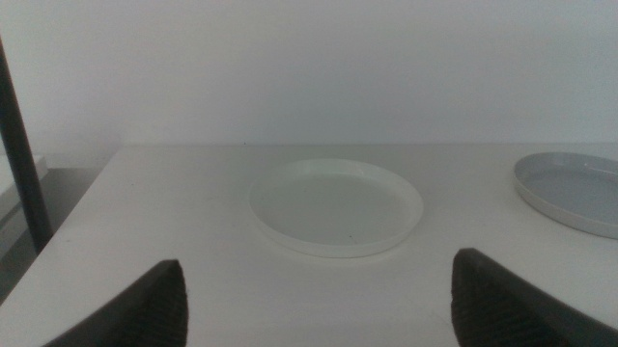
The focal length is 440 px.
The gripper needs to line up with the dark bar near [12, 123]; what side-to-side move does that take? I need it in centimeters. Count right as positive.

-26.0

